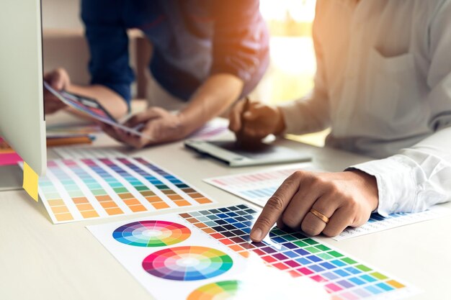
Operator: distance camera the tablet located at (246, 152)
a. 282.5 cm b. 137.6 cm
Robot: b
